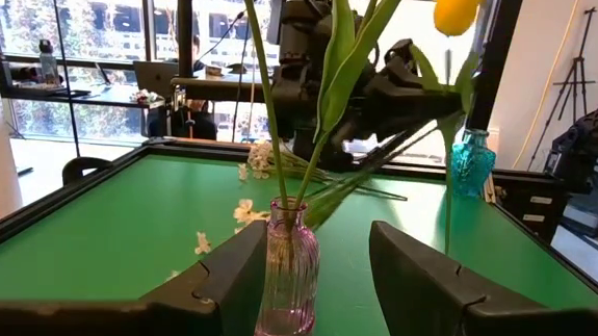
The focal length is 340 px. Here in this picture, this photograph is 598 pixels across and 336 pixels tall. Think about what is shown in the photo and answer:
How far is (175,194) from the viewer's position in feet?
1.88

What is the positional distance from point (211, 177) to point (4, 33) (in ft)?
10.71

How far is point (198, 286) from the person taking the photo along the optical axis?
0.06 m

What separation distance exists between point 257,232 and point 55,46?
105.18 inches

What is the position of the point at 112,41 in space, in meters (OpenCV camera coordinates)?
(-1.667, -1.134, 2.970)

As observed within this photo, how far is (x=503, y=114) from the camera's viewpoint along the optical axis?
3.25m

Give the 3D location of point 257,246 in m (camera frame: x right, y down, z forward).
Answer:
(-0.011, 0.020, 0.085)

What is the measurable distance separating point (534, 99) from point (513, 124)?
0.932ft

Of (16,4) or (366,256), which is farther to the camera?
(16,4)

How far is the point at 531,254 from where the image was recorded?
1.610 feet

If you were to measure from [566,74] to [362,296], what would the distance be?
3843 mm

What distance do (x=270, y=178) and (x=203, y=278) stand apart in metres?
0.63

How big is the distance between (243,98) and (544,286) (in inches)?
35.54

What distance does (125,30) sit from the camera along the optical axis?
2962 mm

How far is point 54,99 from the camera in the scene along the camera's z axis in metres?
1.77

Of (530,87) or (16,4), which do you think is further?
(530,87)

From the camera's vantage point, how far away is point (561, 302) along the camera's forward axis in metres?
0.39

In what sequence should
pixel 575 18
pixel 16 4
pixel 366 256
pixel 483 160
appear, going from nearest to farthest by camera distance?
pixel 366 256 < pixel 483 160 < pixel 16 4 < pixel 575 18

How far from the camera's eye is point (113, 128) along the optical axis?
117.22 inches

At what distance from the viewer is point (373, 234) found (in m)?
0.10

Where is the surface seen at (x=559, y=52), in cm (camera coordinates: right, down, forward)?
(236.6, -105.0, 312.7)

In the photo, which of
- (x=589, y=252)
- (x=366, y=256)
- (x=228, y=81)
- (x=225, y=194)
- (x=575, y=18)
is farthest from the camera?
(x=575, y=18)

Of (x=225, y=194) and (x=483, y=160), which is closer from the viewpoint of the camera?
(x=225, y=194)
